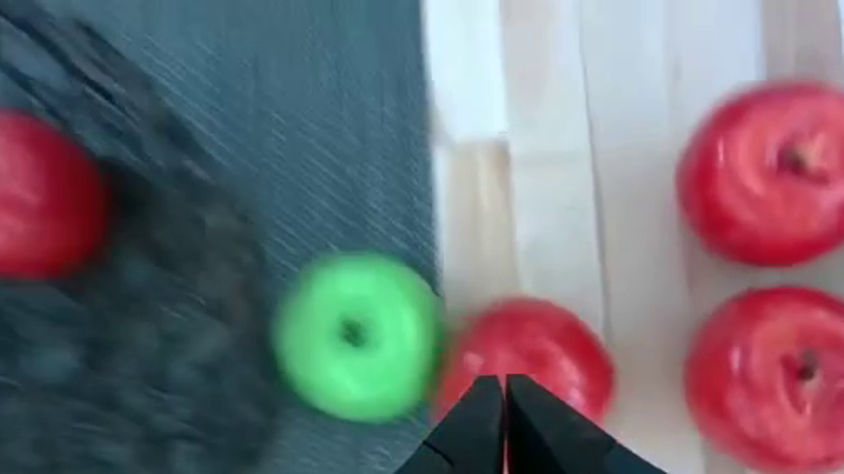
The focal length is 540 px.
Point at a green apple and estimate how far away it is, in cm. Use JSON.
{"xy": [356, 334], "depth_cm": 23.6}
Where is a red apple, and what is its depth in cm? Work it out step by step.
Position in the image: (554, 349)
Edges: (449, 357), (610, 362)
Span in pixels = sqrt((610 - 449)**2 + (362 - 357)**2) = 161 px
True span ~ 7.0 cm
Depth = focal length * true span / span in pixels = 540 * 7.0 / 161 = 23.5 cm
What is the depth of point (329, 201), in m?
0.308
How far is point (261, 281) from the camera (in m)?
0.308
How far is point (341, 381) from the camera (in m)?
0.235
